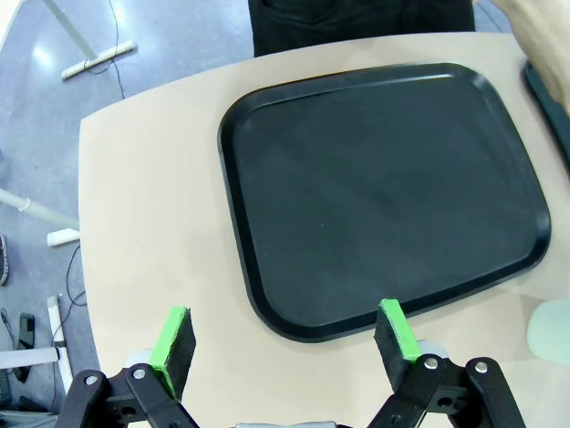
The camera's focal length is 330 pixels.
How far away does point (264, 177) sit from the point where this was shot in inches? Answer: I'd say 13.1 inches.
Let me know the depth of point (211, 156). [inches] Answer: It's 13.6 inches away.
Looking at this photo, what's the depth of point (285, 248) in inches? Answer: Looks like 12.3 inches.
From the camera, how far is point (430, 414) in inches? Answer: It's roughly 10.4 inches from the lens.
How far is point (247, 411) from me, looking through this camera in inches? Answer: It's about 10.9 inches away.
